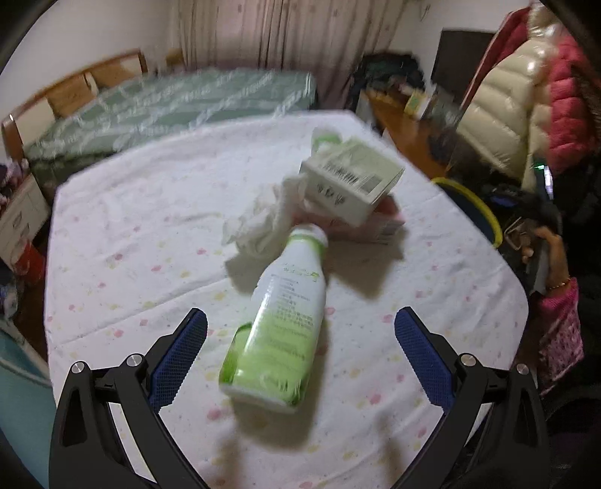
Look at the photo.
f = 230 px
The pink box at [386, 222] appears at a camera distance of 9 in.
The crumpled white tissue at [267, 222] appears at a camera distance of 7 in.
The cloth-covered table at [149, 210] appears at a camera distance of 9 in.
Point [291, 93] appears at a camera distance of 46 in.
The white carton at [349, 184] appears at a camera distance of 7 in.
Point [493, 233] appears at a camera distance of 17 in.
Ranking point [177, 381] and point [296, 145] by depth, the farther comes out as point [296, 145].
